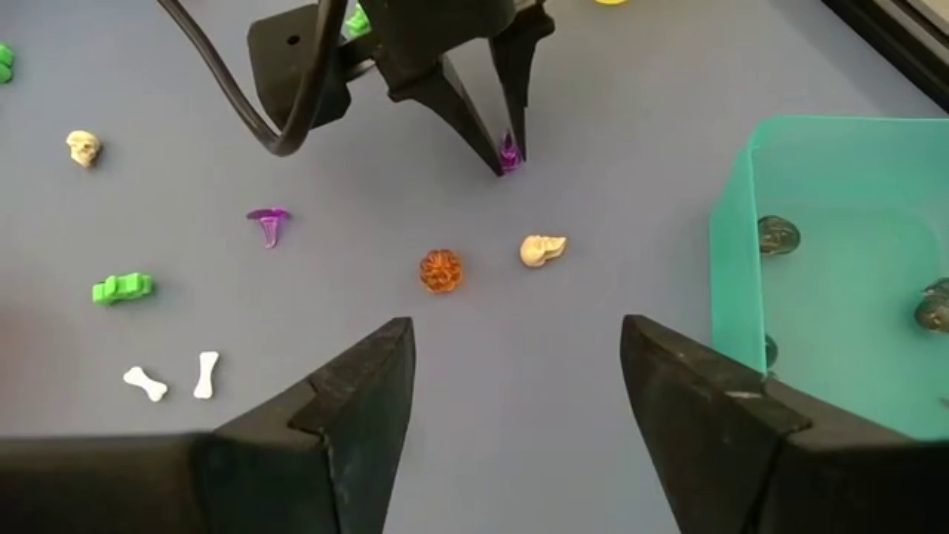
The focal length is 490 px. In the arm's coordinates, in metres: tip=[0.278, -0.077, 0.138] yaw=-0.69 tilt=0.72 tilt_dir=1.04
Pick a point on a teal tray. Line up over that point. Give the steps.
Teal tray: pixel (845, 175)
Where the gripper would land: (532, 398)
Offset right in the picture: about 0.155 m
Offset up in the picture: about 0.100 m
Picture right, in the arm's axes = (cos(yaw), sin(yaw)) = (cos(-0.69), sin(-0.69)) = (0.771, -0.637)
Picture up, in the arm's axes = (-sin(yaw), cos(yaw)) = (0.637, 0.771)
Move = offset right * picture right + offset up * picture up = 0.155 * (0.771, -0.637) + 0.100 * (0.637, 0.771) = (0.183, -0.022) m
Target = tip + move = (0.278, -0.077) + (0.183, -0.022) = (0.461, -0.099) m
Length of the move = sqrt(0.183^2 + (-0.022)^2) = 0.184 m
Lined up before the move (within 0.02 m)? 0.184 >= 0.02, so no
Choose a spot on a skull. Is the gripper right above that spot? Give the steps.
Skull: pixel (83, 143)
Where the gripper would land: (532, 398)
Offset right in the picture: about -0.280 m
Offset up in the picture: about 0.158 m
Picture right, in the arm's axes = (cos(yaw), sin(yaw)) = (cos(-0.69), sin(-0.69)) = (0.771, -0.637)
Picture up, in the arm's axes = (-sin(yaw), cos(yaw)) = (0.637, 0.771)
Move = offset right * picture right + offset up * picture up = -0.280 * (0.771, -0.637) + 0.158 * (0.637, 0.771) = (-0.115, 0.300) m
Target = tip + move = (0.278, -0.077) + (-0.115, 0.300) = (0.163, 0.223) m
Length of the move = sqrt((-0.115)^2 + 0.300^2) = 0.321 m
Lined up (within 0.02 m)? 0.321 >= 0.02, so no
